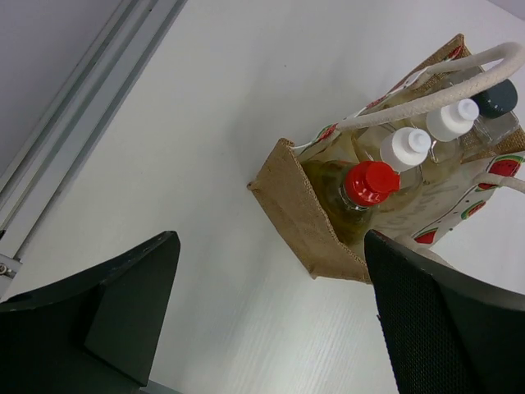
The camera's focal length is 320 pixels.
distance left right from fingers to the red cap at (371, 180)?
66 millimetres right
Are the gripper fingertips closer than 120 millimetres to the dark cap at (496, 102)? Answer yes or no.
no
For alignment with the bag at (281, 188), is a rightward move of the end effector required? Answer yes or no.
yes
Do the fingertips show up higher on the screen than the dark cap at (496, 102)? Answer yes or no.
no
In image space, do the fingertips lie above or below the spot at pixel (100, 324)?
above
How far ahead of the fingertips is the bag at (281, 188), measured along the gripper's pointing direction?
about 123 millimetres
